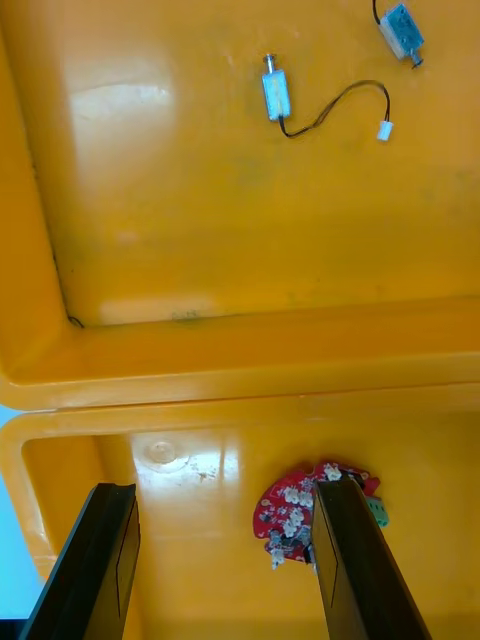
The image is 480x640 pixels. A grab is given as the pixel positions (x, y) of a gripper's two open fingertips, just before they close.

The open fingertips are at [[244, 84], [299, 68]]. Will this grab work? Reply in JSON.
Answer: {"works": true}

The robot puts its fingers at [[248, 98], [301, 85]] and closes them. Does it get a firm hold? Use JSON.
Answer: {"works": true}

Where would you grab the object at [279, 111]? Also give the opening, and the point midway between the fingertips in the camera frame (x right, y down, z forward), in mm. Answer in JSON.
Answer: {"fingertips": [[243, 100], [306, 82]], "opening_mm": 33, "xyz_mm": [23, -112, 200]}

